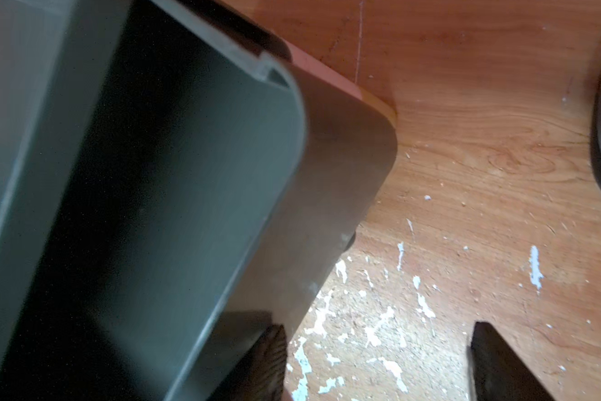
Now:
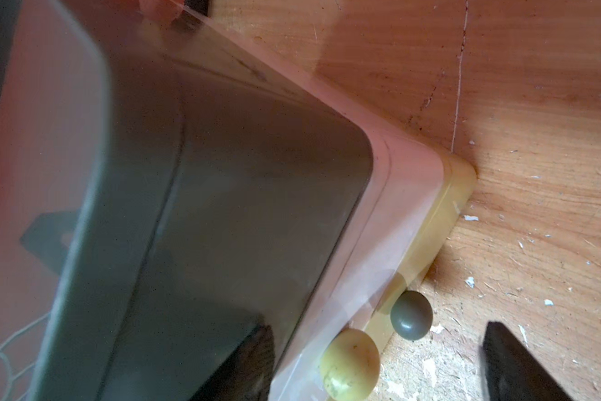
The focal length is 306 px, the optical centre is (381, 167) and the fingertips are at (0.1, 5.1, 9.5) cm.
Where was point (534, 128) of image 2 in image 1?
[416, 61]
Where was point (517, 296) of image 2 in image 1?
[405, 196]
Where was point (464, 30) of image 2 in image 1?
out of view
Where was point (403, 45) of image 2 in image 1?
out of view
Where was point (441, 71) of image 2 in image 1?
[346, 16]
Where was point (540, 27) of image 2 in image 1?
out of view
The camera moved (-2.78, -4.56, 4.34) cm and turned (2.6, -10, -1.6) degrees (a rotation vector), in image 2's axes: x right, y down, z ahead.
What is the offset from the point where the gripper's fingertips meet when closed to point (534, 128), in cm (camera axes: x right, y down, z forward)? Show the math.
In image 1: (416, 61)
Lens distortion: small
Corrected for the turn = (416, 61) rotated by (-2.6, 10, 1.6) degrees = (474, 75)
Shift in x = 474 - 534 = -60 px
Pixels from centre = 474 - 381 = 93 px
Depth = (focal length × move right - pixels from centre × move ahead) / shift = (306 × (-2.78) - 93 × 4.34) / (-60) = (-850.68 - 403.62) / (-60) = -1254.3 / (-60) = 20.9 cm
Right of the camera ≈ 10.4 cm
Down from the camera ≈ -2.5 cm
From the fingertips = (right, down, depth) - fingertips = (10.4, -2.5, 20.9) - (0.1, 5.1, 9.5) = (10.3, -7.6, 11.4) cm
Would closing now pinch that exact spot? no
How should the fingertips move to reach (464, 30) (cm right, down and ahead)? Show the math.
In image 1: out of view, so can't triangulate
Estimated depth ≈ 24.0 cm
Right of the camera ≈ 6.6 cm
Down from the camera ≈ -10.0 cm
From the fingertips = (right, down, depth) - fingertips = (6.6, -10.0, 24.0) - (0.1, 5.1, 9.5) = (6.5, -15.1, 14.5) cm
Would closing now pinch that exact spot? no
